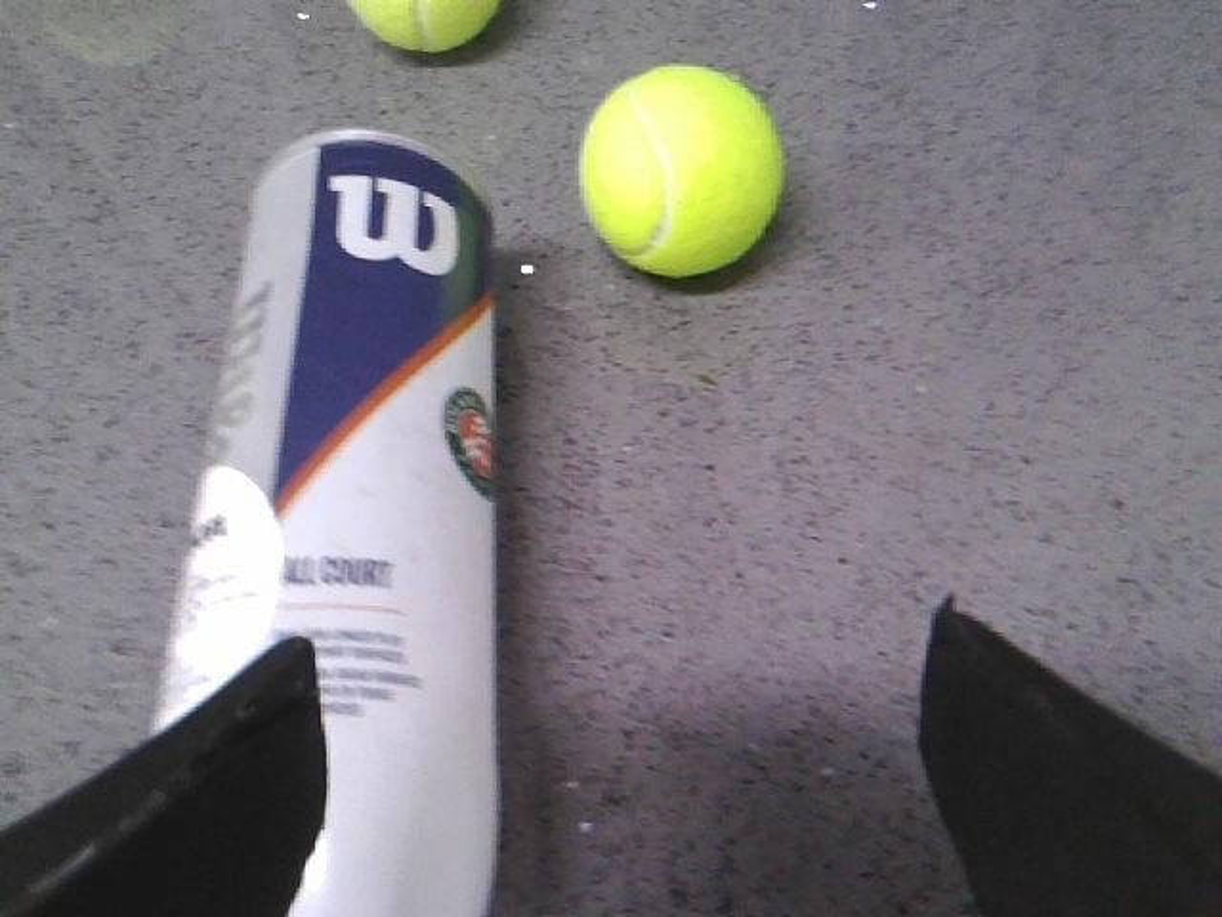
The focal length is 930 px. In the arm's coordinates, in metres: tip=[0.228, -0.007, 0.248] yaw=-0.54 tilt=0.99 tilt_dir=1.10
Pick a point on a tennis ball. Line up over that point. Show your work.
Tennis ball: at (680, 170)
Spot straight below the gripper: (689, 890)
Gap right in the picture ~ 0.014 m
Gap up in the picture ~ 0.185 m
Picture right, in the arm's axes = (cos(yaw), sin(yaw)) = (cos(-0.54), sin(-0.54)) = (0.858, -0.514)
Picture up, in the arm's axes = (-sin(yaw), cos(yaw)) = (0.514, 0.858)
Move = gap right * picture right + gap up * picture up = 0.014 * (0.858, -0.514) + 0.185 * (0.514, 0.858) = (0.107, 0.152) m
New position = tip + move = (0.228, -0.007) + (0.107, 0.152) = (0.335, 0.145) m
Distance to move = sqrt(0.107**2 + 0.152**2) = 0.186 m
Lined up already (within 0.02 m)? 0.186 >= 0.02, so no
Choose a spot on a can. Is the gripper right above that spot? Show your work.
Can: at (340, 526)
Spot straight below the gripper: (689, 890)
Gap right in the picture ~ -0.067 m
Gap up in the picture ~ 0.063 m
Picture right, in the arm's axes = (cos(yaw), sin(yaw)) = (cos(-0.54), sin(-0.54)) = (0.858, -0.514)
Picture up, in the arm's axes = (-sin(yaw), cos(yaw)) = (0.514, 0.858)
Move = gap right * picture right + gap up * picture up = -0.067 * (0.858, -0.514) + 0.063 * (0.514, 0.858) = (-0.025, 0.088) m
New position = tip + move = (0.228, -0.007) + (-0.025, 0.088) = (0.203, 0.081) m
Distance to move = sqrt((-0.025)**2 + 0.088**2) = 0.091 m
Lined up (within 0.02 m)? 0.091 >= 0.02, so no
